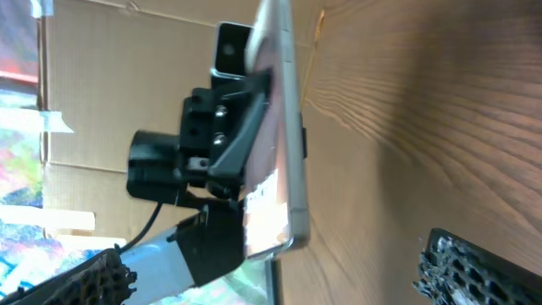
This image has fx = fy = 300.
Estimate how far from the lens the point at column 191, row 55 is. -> About 70.2 cm.
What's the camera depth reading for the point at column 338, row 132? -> 52.3 cm.
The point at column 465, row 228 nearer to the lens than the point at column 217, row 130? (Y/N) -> N
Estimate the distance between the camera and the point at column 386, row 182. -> 36.1 cm.
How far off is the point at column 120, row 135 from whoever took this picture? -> The camera is 72.8 cm from the point at column 120, row 135.
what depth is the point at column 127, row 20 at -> Somewhere near 66.4 cm.
